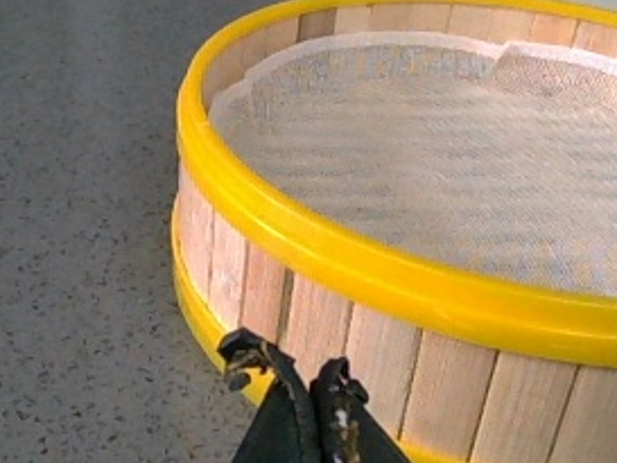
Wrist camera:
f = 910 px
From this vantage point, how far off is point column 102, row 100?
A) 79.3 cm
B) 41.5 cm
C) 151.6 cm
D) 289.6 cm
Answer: B
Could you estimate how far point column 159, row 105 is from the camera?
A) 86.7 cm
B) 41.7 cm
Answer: B
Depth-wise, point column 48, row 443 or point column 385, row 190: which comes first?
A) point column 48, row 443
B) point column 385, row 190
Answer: A
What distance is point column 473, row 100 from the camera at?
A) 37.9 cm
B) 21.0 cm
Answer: A
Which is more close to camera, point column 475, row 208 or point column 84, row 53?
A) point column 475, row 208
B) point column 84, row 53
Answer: A
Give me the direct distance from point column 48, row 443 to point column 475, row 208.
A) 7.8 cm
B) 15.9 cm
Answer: B
